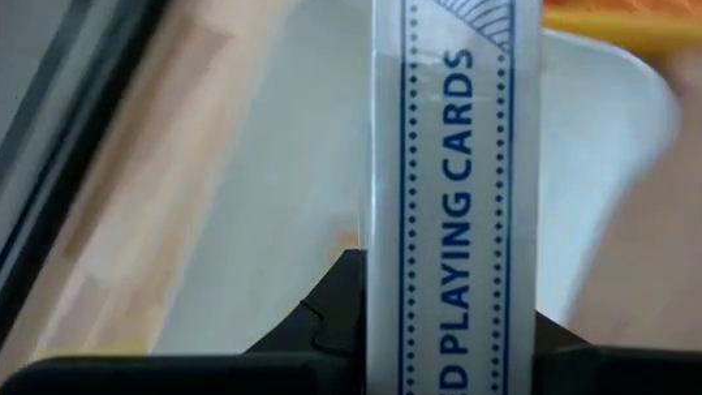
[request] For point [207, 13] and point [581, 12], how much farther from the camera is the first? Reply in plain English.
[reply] My estimate is 7 centimeters.
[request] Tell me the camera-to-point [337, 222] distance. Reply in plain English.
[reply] Around 22 centimeters.
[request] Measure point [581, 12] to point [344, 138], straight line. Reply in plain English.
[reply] Estimated: 13 centimeters.
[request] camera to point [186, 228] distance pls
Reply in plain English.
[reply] It's about 25 centimeters away.
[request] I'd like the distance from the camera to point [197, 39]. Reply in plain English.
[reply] Approximately 26 centimeters.
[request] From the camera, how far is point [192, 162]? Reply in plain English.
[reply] Approximately 25 centimeters.
